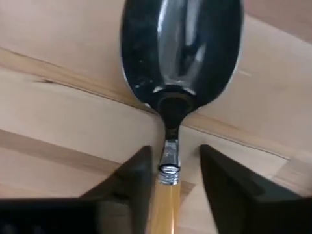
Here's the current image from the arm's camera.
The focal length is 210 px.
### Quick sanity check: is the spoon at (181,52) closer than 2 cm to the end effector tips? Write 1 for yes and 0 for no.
0

